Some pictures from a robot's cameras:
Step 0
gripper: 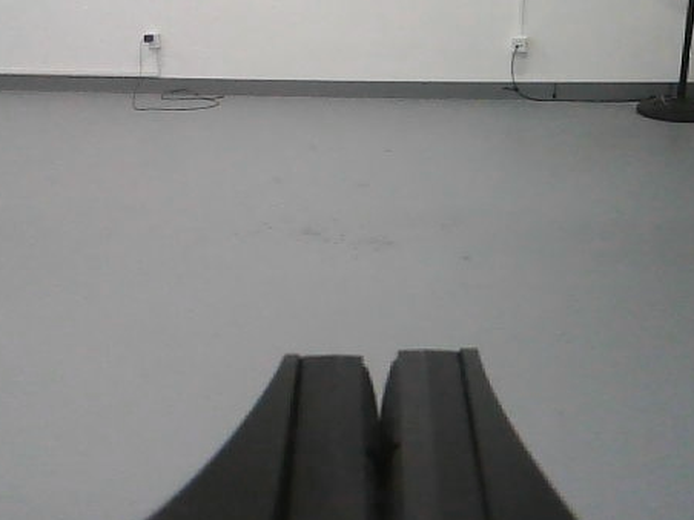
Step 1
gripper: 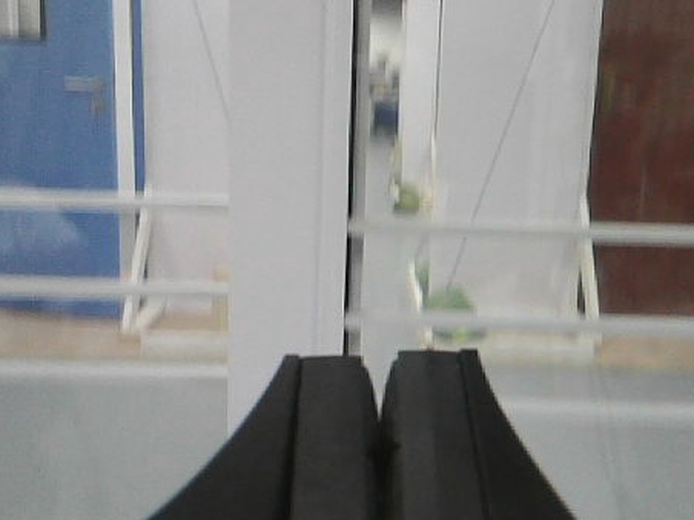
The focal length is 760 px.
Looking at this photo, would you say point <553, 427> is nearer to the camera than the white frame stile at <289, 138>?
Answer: No.
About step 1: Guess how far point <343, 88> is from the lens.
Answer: Around 0.46 meters.
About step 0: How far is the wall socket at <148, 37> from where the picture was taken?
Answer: Around 4.29 meters.
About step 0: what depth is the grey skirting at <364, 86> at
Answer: Around 4.20 meters.
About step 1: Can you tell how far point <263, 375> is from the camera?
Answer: Around 0.52 meters.
